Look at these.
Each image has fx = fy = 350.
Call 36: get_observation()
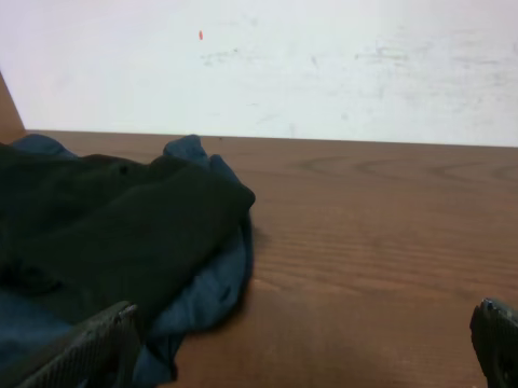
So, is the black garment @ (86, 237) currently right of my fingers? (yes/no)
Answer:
no
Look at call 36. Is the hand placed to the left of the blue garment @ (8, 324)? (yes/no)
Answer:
no
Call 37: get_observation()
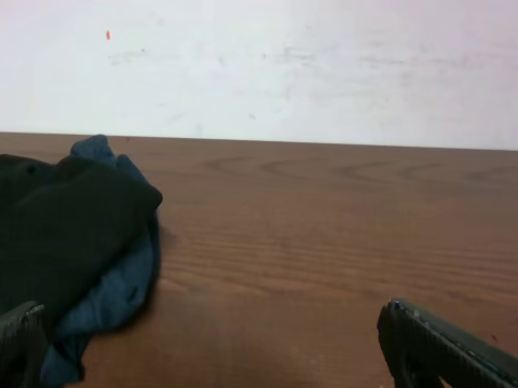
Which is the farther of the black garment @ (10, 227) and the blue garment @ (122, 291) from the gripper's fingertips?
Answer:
the black garment
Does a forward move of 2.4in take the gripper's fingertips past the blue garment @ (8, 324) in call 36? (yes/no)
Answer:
no
